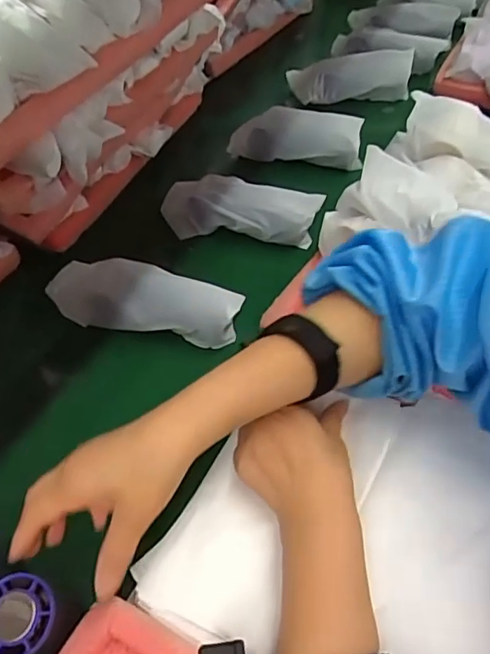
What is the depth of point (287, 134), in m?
0.73
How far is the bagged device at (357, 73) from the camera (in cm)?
88.8
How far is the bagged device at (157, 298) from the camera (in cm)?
56.1
